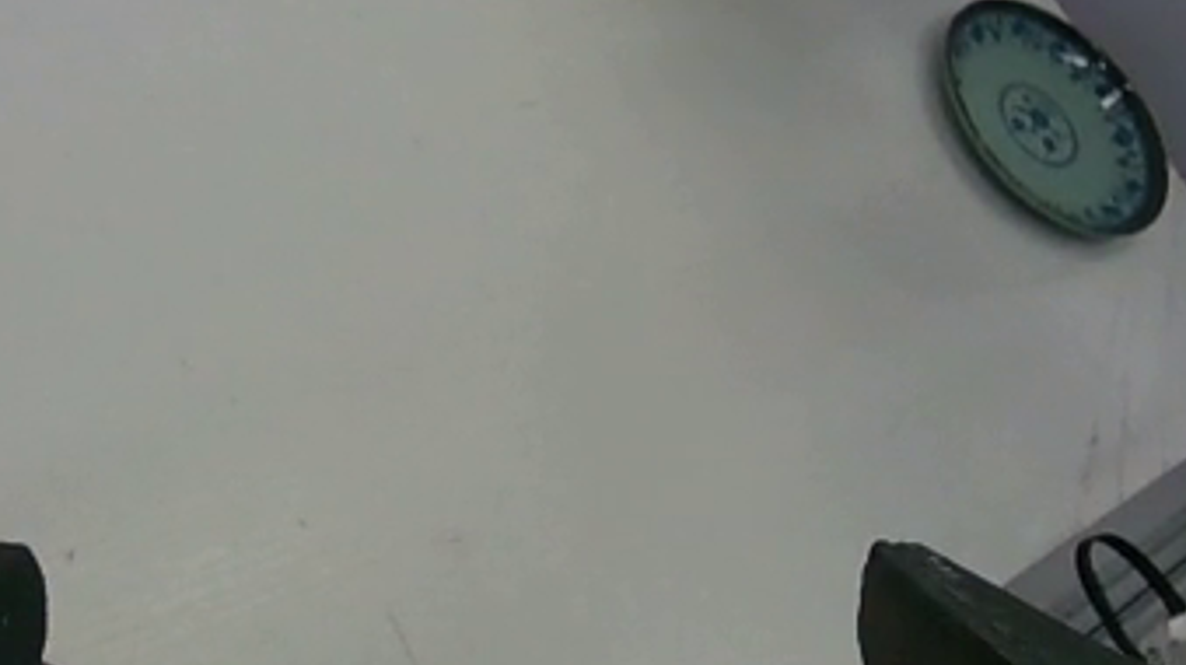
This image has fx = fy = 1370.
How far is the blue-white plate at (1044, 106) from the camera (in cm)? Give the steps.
True size ≈ 14.6 cm
Edges: (953, 22), (1148, 218)
Apparent size = √((1148 - 953)² + (218 - 22)²) = 276 px
Distance = focal length × true size / apparent size = 1370 × 14.6 / 276 = 72.5 cm
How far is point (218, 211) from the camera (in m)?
0.486
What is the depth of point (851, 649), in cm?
52.2
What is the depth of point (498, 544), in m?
0.476
